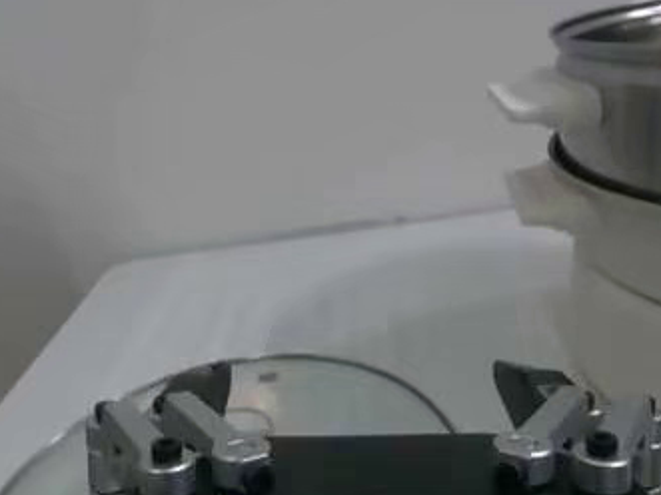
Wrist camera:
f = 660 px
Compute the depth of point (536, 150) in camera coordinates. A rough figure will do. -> The camera is separated from point (536, 150) by 28 in.
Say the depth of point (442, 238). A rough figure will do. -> Measured from the camera, point (442, 238) is 27 in away.
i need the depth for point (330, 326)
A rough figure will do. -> The distance between the camera and point (330, 326) comes out to 22 in.
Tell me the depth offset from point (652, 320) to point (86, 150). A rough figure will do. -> The depth of point (86, 150) minus the depth of point (652, 320) comes out to 15 in.
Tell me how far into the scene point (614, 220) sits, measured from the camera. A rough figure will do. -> Point (614, 220) sits 13 in from the camera.
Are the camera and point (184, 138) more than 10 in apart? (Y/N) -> Y
